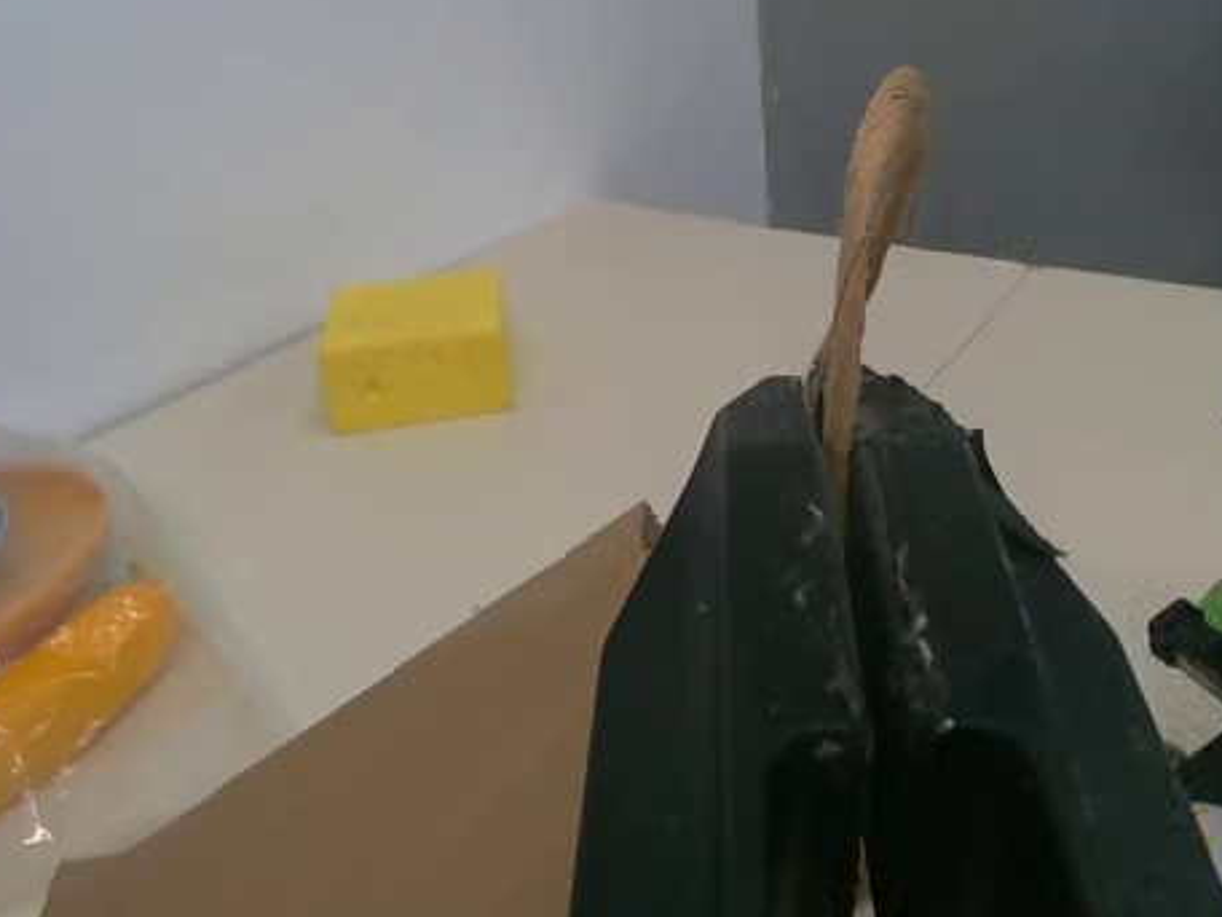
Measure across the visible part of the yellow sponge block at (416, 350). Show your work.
Real span: about 10.3 cm
Endpoints: (323, 363), (506, 338)
Span in pixels = sqrt((506 - 323)^2 + (363 - 338)^2) = 185 px
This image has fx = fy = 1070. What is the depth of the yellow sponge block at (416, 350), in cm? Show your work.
Depth = focal length * real span / span in pixels = 1070 * 10.3 / 185 = 59.6 cm
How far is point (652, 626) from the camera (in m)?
0.066
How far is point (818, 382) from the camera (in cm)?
8.6
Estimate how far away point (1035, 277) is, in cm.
76.5
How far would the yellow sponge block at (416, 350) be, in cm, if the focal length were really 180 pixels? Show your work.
Depth = focal length * real span / span in pixels = 180 * 10.3 / 185 = 10.0 cm
